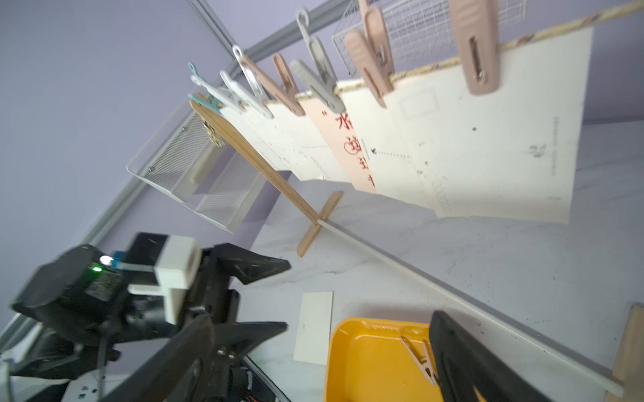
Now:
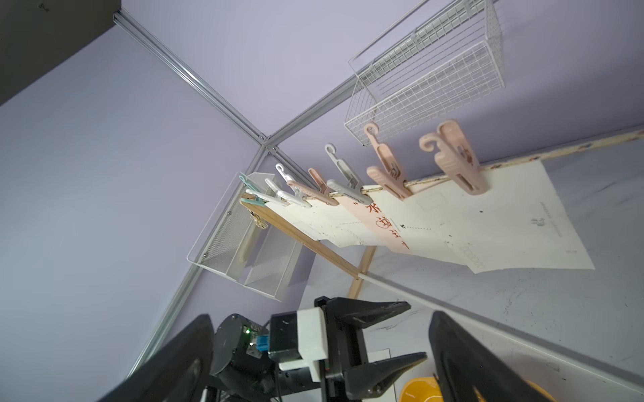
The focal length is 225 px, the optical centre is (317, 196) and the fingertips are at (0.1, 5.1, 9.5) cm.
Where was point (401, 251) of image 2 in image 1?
[366, 189]
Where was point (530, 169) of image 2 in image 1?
[571, 45]
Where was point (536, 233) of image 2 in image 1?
[526, 168]
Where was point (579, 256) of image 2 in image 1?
[560, 205]
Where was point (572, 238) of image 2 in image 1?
[564, 179]
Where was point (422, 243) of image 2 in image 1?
[390, 176]
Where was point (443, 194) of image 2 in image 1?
[437, 92]
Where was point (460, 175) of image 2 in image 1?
[473, 42]
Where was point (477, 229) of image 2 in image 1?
[460, 156]
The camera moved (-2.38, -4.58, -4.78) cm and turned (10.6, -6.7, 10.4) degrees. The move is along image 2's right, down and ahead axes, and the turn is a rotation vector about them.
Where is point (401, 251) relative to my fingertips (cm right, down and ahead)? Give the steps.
Match in image 1: (366, 189)
Lens distortion: small, but non-square pixels can throw off triangulation
Depth ≈ 32.8 cm
Right of the camera ≈ 12.2 cm
Down from the camera ≈ 7.5 cm
From the fingertips = (right, down, depth) - fingertips = (12.2, 7.5, 32.8) - (0.1, 5.1, 9.5) = (12.1, 2.4, 23.3) cm
Would the fingertips close on that exact spot? no
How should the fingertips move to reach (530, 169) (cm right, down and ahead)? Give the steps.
Match in image 1: (571, 45)
Lens distortion: small
Corrected for the turn = (571, 45) rotated by (-10.6, 6.7, -10.4) degrees = (571, 40)
Shift in y = 40 - 169 = -129 px
Pixels from centre = 40 - 196 = -156 px
Depth = (focal length * move down - pixels from centre * move ahead) / shift = (225 * (-4.58) - (-156) * (-4.78)) / (-129) = (-1030.5 - 745.68) / (-129) = -1776.18 / (-129) = 13.8 cm
Right of the camera ≈ 13.0 cm
Down from the camera ≈ -1.5 cm
From the fingertips = (right, down, depth) - fingertips = (13.0, -1.5, 13.8) - (0.1, 5.1, 9.5) = (12.9, -6.6, 4.3) cm
Would the fingertips close on that exact spot? no
